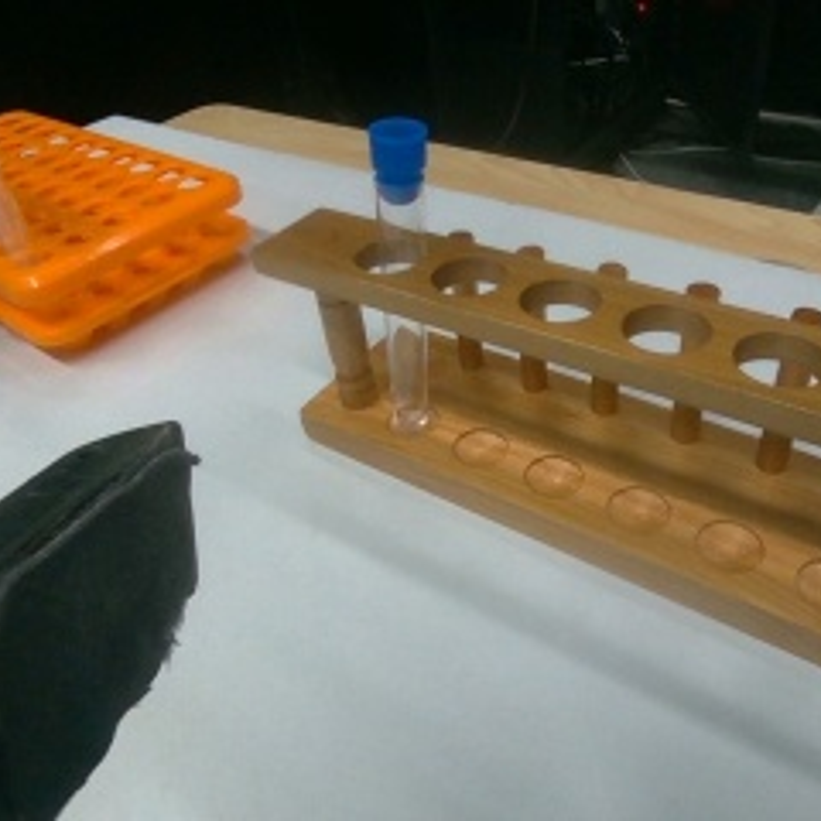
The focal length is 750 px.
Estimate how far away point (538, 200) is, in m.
0.486
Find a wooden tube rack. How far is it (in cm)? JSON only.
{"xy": [617, 360], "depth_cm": 18.5}
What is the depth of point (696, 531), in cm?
22.8
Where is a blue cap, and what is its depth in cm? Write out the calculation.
Pixel: (395, 135)
Edges: (398, 118), (398, 203)
Size in the image = 203 − 118 = 85 px
True size ≈ 2.3 cm
Depth = focal length × true size / size in the image = 750 × 2.3 / 85 = 20.3 cm
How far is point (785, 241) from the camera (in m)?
0.421
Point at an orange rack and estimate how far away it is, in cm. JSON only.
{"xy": [135, 230], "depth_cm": 34.8}
